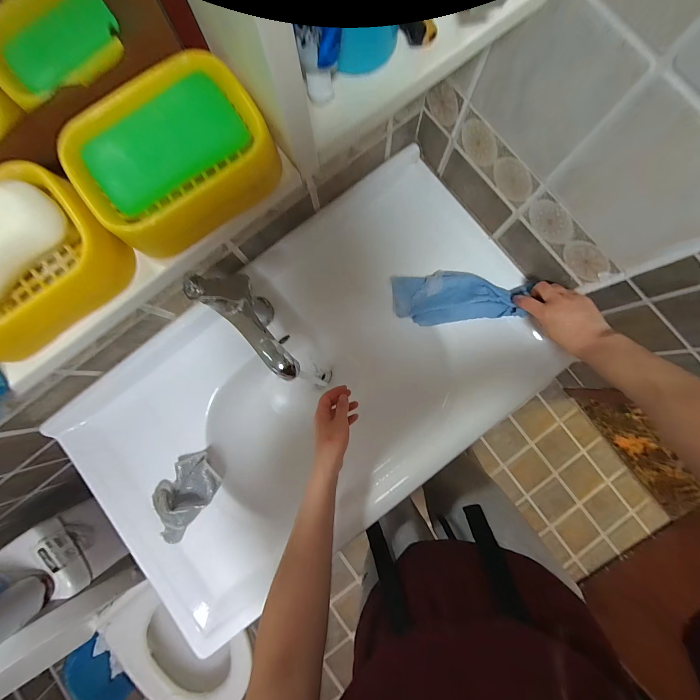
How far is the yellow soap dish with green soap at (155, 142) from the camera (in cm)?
20.0
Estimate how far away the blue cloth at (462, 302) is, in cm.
52.8
